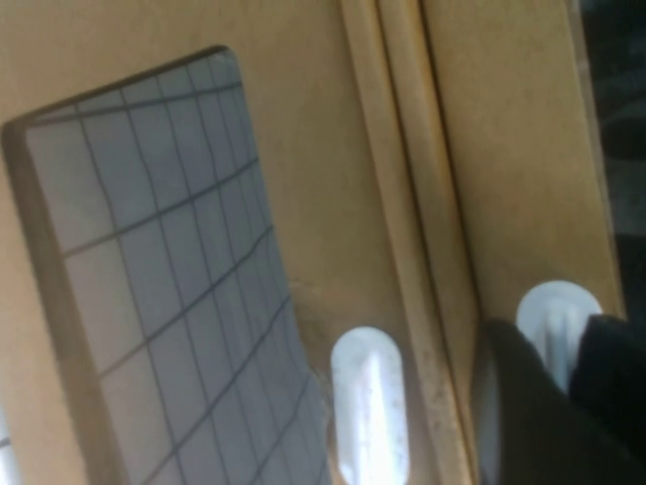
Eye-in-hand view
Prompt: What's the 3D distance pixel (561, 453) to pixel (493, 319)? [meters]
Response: 0.056 m

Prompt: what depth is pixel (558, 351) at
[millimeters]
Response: 108 mm

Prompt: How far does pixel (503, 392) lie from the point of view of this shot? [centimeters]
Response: 8.2 cm

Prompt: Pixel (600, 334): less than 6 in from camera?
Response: Yes

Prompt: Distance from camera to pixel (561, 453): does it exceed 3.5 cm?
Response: Yes

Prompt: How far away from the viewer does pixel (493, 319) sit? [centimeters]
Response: 11.5 cm

